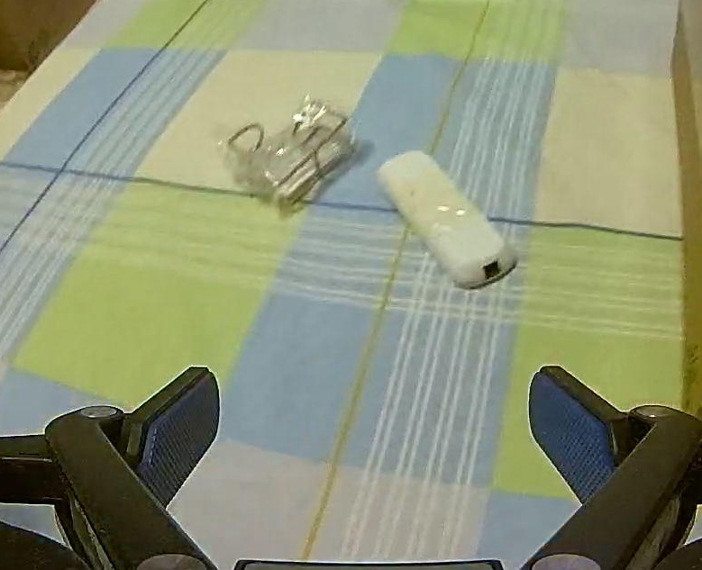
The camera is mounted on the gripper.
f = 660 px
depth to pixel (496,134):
17.9 inches.
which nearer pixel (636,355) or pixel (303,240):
Pixel (636,355).
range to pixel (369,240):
16.1 inches.
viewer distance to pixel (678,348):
13.0 inches.
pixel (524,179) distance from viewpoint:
16.7 inches.
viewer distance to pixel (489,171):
17.1 inches.
